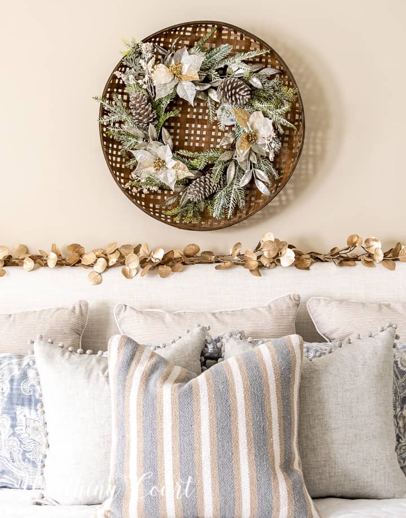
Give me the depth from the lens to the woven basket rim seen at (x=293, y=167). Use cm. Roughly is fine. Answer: I'd say 212 centimetres.
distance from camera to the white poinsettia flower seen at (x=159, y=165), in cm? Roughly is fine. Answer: Approximately 213 centimetres.
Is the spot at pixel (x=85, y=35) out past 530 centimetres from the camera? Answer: no
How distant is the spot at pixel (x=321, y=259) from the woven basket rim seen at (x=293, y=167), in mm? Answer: 272 millimetres or so.
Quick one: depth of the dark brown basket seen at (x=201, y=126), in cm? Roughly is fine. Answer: Maybe 216 centimetres.
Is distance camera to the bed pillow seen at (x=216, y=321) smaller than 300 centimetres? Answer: yes
